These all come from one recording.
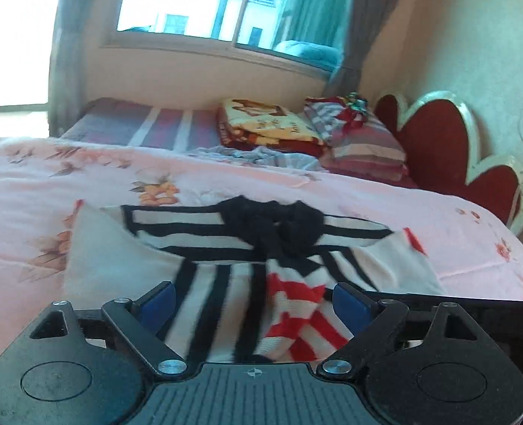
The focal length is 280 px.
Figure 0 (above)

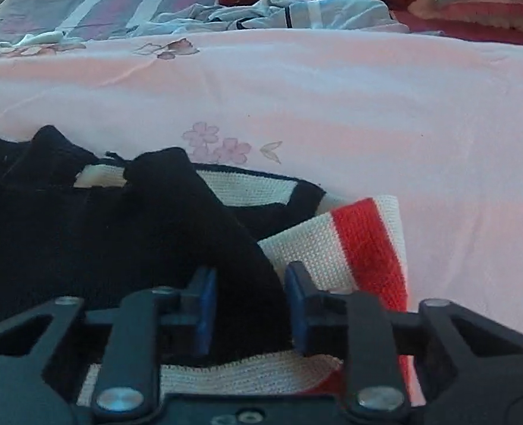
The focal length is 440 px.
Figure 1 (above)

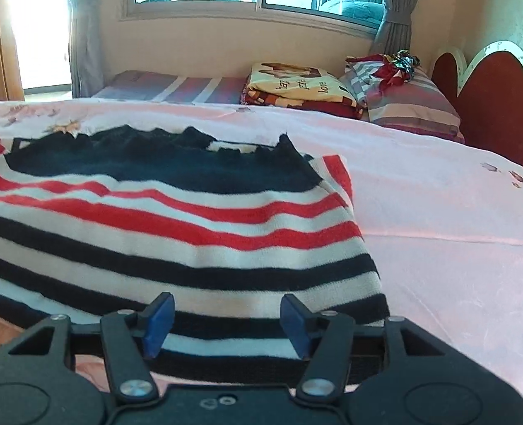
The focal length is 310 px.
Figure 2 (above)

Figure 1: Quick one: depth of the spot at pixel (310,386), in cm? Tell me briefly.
It's 13 cm away.
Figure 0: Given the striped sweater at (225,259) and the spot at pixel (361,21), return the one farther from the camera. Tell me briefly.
That would be the spot at pixel (361,21).
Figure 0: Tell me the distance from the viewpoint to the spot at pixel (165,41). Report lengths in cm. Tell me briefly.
I'd say 147 cm.
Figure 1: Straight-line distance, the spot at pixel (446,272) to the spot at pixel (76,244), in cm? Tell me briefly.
My estimate is 16 cm.
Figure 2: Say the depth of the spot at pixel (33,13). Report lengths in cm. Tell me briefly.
Roughly 172 cm.
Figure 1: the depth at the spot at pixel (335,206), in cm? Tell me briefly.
I'd estimate 20 cm.
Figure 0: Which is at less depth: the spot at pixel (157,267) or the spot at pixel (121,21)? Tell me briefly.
The spot at pixel (157,267) sits closer.
